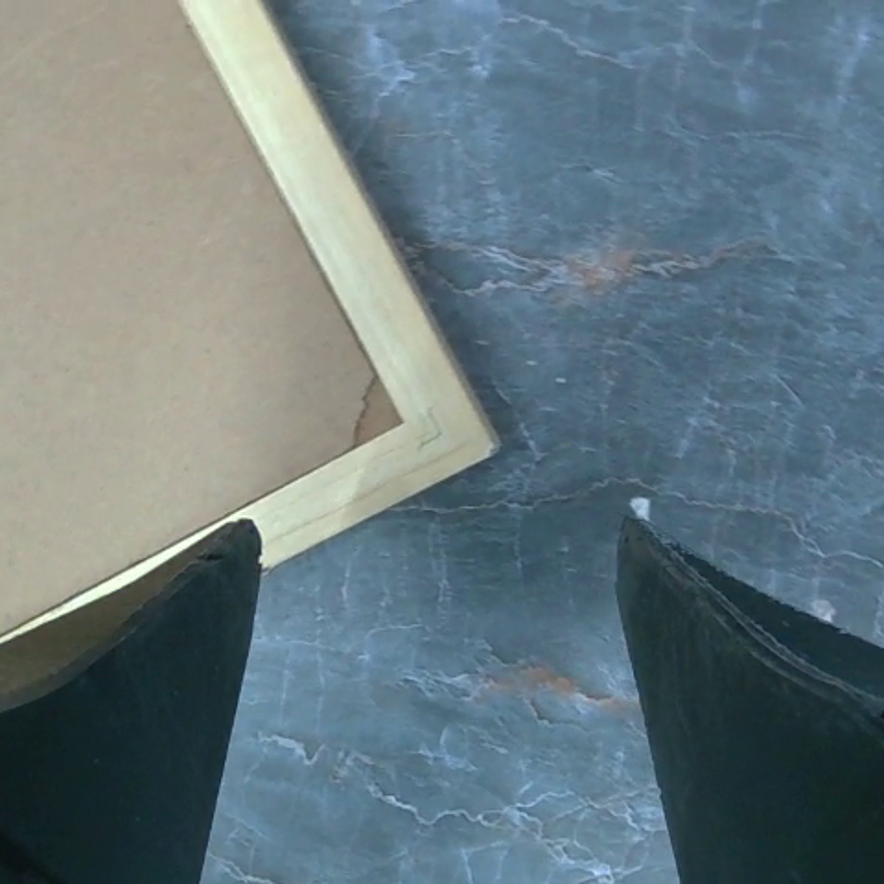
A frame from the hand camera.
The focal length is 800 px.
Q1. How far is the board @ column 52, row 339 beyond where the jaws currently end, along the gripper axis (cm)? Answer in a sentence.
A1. Moving straight along its axis, the tool tip reaches the level of the board after 6.5cm.

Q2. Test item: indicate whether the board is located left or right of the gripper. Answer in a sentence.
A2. To reach the board, the hand has to go left.

